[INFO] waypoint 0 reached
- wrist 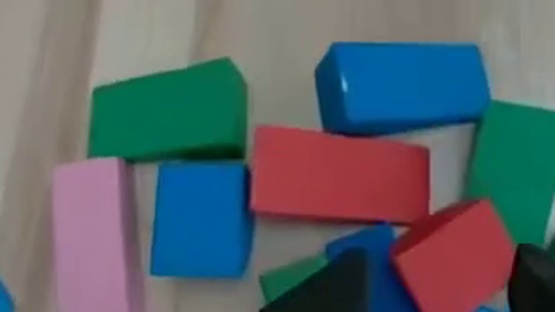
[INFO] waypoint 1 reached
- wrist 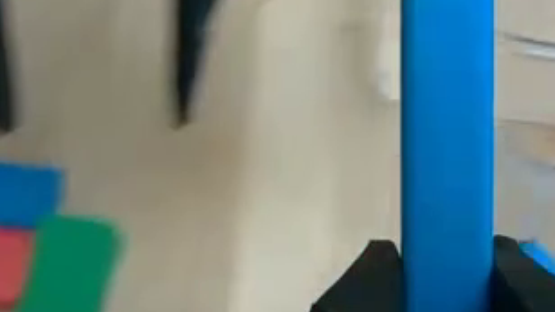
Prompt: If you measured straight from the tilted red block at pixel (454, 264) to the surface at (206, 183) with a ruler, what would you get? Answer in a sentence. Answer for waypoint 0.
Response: I'd say 8.7 centimeters.

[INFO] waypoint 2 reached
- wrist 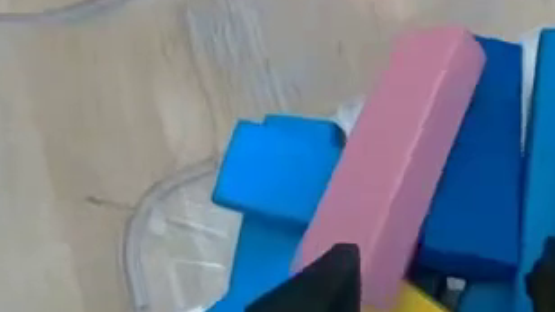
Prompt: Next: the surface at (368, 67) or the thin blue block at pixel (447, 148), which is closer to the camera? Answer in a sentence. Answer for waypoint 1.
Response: The thin blue block at pixel (447, 148) sits closer.

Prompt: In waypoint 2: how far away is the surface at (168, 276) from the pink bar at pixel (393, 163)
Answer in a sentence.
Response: The distance is about 10.3 centimeters.

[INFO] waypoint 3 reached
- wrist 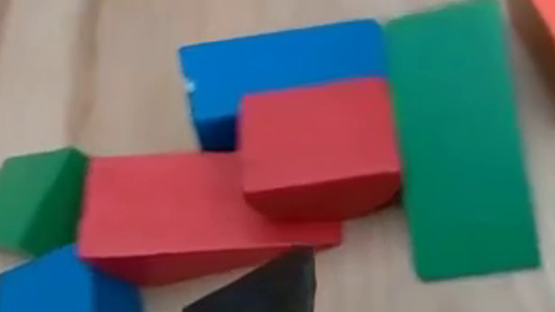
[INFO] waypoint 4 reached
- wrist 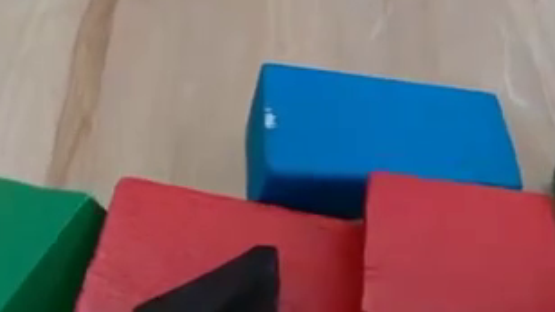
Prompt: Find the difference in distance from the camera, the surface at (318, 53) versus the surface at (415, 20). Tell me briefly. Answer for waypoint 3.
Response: About 3.0 centimeters.

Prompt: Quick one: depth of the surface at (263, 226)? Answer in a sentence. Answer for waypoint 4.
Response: Its depth is about 11.8 centimeters.

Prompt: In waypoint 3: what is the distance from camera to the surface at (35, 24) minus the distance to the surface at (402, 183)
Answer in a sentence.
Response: The surface at (35, 24) is 12.2 centimeters farther back.

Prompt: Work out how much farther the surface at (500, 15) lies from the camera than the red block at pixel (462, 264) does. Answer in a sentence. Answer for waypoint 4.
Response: The surface at (500, 15) sits 5.8 centimeters further back.

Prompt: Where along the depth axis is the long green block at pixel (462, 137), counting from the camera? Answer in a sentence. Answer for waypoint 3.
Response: It's about 13.4 centimeters away.

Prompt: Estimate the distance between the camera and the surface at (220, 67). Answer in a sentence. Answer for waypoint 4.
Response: The surface at (220, 67) sits about 16.9 centimeters away.

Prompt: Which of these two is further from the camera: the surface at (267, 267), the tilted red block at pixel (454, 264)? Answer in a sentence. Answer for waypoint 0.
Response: That's the surface at (267, 267).

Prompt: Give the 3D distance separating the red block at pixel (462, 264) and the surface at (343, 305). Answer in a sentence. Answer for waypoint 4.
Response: My estimate is 2.5 centimeters.

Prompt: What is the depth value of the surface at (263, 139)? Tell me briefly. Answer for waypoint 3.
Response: 14.7 centimeters.

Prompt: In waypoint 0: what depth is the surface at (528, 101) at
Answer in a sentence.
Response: I'd estimate 21.1 centimeters.

